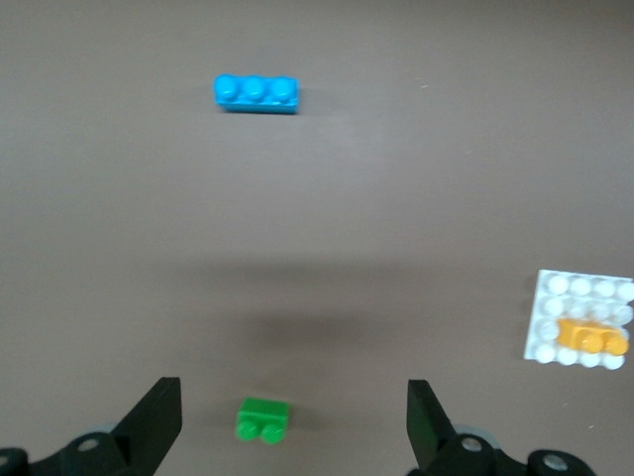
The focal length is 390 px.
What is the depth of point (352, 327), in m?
0.53
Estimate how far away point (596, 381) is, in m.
0.55
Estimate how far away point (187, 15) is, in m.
0.47
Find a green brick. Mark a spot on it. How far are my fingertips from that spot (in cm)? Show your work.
Where the fingertips would meet: pixel (296, 387), depth: about 16.4 cm
Green brick: pixel (264, 419), depth: about 49.7 cm
Forward = object depth - fingertip depth = 49.7 - 16.4 = 33.3 cm
Right of the fingertips: about -6.1 cm
Down from the fingertips: about 16.9 cm
Distance = sqrt(forward^2 + right^2 + down^2) = sqrt(33.3^2 + (-6.1)^2 + 16.9^2) = 37.8 cm
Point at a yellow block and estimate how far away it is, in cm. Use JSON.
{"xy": [591, 338], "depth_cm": 48.9}
